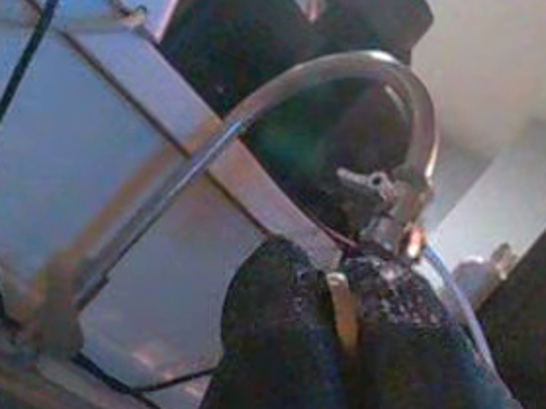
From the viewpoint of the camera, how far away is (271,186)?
2.253 feet

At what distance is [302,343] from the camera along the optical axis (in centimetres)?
7.0

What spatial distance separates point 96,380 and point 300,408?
653 millimetres

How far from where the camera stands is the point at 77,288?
59.4 centimetres

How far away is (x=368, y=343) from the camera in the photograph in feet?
0.25

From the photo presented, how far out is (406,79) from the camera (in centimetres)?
54.4

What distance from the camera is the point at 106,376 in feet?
2.28

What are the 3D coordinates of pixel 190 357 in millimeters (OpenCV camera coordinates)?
(-80, 148, 758)

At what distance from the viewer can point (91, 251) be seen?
64.2cm

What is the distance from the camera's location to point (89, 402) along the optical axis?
62.8cm

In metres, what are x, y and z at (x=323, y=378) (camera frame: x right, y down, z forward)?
(0.004, 0.015, 0.067)

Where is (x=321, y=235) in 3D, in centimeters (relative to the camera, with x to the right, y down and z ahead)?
(4.6, 3.0, 74.9)

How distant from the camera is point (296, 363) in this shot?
6.7cm
